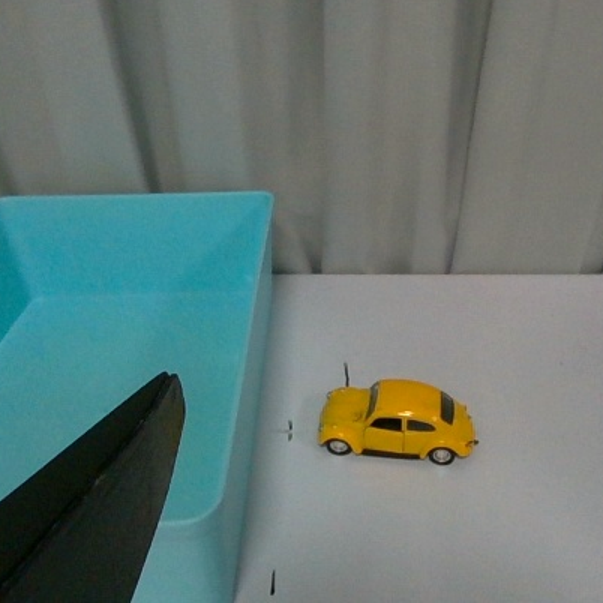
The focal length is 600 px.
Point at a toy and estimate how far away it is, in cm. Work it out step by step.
Location: (399, 419)
Edge pixels: (321, 413), (472, 426)
Apparent size = √((472 - 321)² + (426 - 413)²) = 152 px
Physical size ≈ 10.2 cm
Distance from the camera = focal length × physical size / apparent size = 600 × 10.2 / 152 = 40.3 cm
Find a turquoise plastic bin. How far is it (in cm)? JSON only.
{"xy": [63, 299], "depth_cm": 54.5}
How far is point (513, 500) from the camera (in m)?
0.381
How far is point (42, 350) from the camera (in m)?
0.487
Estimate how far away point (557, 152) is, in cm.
51.3
